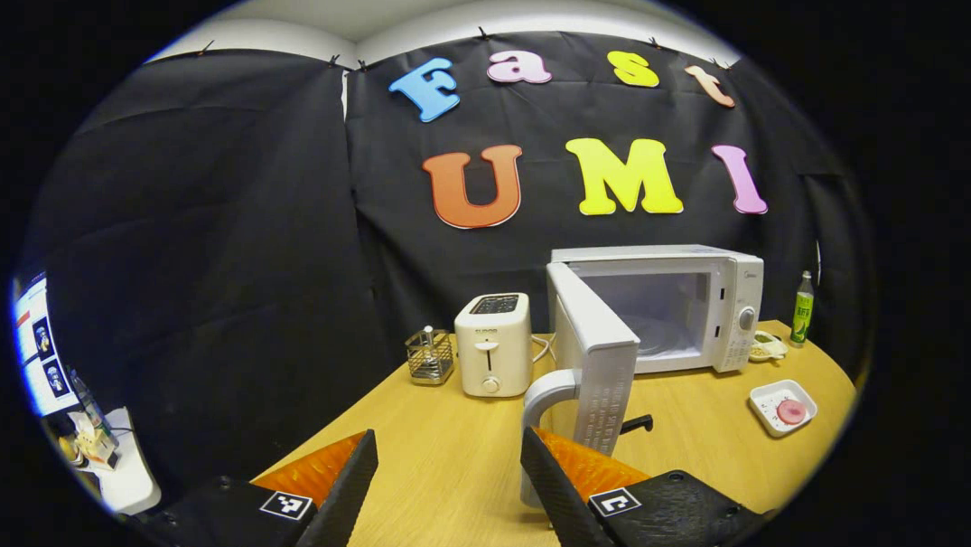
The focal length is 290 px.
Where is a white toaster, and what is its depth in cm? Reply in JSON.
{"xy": [491, 322], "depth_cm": 44.8}
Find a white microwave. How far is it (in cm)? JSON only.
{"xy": [680, 290], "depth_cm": 45.5}
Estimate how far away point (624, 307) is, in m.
0.546
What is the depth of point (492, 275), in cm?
83.3
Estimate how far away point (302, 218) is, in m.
0.720
